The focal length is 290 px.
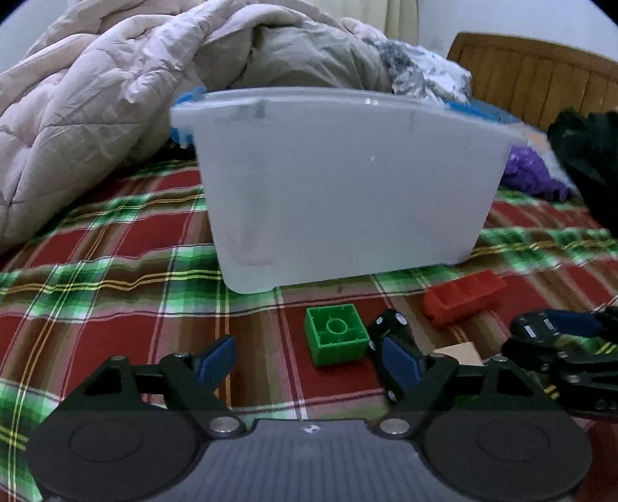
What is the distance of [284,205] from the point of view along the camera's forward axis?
17.4 centimetres

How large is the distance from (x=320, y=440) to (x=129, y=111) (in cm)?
49.9

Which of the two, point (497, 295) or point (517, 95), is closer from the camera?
point (497, 295)

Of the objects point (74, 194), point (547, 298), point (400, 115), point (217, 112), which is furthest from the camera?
point (74, 194)

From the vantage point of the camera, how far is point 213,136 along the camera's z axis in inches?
5.27

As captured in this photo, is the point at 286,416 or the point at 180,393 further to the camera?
the point at 286,416

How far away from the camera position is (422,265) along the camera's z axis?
24.5 centimetres

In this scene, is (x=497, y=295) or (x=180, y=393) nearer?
(x=180, y=393)

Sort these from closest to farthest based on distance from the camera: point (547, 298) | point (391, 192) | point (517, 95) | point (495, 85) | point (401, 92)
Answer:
point (391, 192) < point (547, 298) < point (401, 92) < point (517, 95) < point (495, 85)

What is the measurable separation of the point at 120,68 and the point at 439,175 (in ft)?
1.637

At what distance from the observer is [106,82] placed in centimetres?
28.3

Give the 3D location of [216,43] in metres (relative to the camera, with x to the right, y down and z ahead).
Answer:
(-0.170, -0.425, 0.387)

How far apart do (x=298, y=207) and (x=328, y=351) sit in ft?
0.291

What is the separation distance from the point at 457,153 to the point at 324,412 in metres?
0.188

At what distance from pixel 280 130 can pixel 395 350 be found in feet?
0.399

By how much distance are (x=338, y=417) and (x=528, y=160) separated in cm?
61.9

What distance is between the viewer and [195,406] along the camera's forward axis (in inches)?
2.61

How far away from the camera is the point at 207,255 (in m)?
0.255

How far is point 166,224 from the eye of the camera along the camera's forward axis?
0.301 metres

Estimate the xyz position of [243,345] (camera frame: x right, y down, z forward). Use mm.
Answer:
(-42, 47, 181)

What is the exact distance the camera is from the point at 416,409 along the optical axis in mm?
65

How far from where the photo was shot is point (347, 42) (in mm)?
465

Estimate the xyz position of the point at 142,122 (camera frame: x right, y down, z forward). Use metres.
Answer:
(-0.277, -0.252, 0.374)
